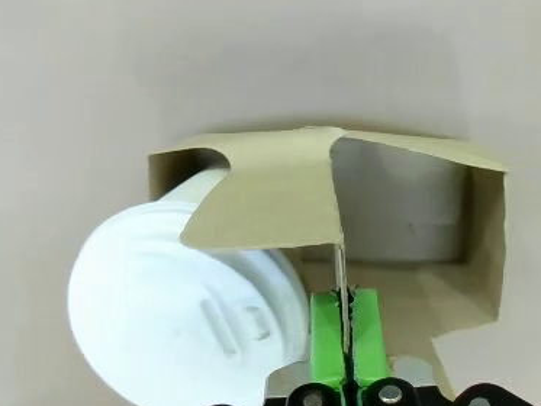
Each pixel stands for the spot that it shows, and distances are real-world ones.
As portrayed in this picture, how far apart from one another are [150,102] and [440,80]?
186 mm

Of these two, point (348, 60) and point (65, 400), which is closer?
point (348, 60)

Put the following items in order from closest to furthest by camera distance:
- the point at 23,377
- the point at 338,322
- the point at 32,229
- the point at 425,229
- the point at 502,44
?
1. the point at 338,322
2. the point at 502,44
3. the point at 425,229
4. the point at 32,229
5. the point at 23,377

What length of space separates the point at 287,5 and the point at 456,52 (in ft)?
0.35

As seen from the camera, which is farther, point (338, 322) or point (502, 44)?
point (502, 44)

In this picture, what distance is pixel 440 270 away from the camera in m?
0.33

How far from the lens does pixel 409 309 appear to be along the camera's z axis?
287 mm

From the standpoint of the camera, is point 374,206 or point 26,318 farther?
point 26,318

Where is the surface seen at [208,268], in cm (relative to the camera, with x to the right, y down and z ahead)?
(-2.2, 2.3, 18.2)

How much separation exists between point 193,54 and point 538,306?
11.47 inches

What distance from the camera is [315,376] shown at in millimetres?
119

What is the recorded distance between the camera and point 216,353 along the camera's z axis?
0.622 ft

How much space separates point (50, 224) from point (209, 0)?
197 millimetres

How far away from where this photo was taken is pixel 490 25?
29.4 cm

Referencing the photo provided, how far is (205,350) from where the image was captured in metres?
0.19

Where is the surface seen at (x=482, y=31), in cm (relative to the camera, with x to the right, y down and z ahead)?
(13.0, -10.7, 29.6)

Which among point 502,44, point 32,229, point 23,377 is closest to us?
point 502,44

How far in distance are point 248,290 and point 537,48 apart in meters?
0.24

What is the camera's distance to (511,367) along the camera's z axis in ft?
1.14

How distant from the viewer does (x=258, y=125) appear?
0.33 metres

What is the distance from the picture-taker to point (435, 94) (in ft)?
1.02

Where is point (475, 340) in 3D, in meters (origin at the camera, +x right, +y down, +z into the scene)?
(0.144, 0.098, 0.345)

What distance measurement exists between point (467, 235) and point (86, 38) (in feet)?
0.94
